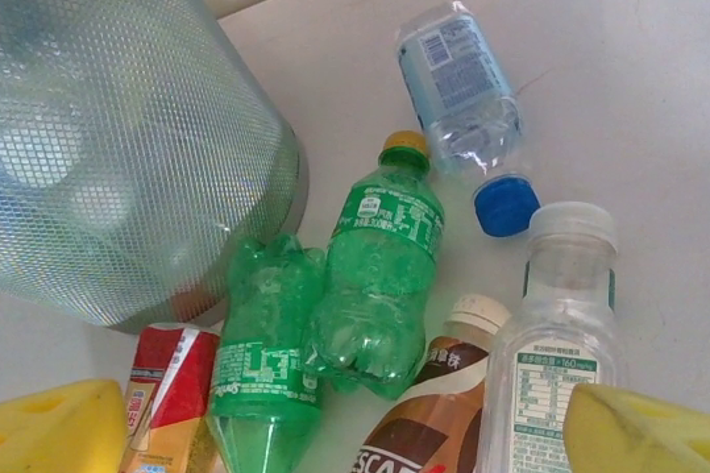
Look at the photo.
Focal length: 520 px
1. distance camera the blue cap near (506, 203)
Give it in cm.
27.0 cm.
2. need width of the blue cap near (506, 203)
Give it in cm.
3.2 cm.
3. Give me the range from the camera to the green bottle near (264, 414). Give it in cm.
25.3 cm.
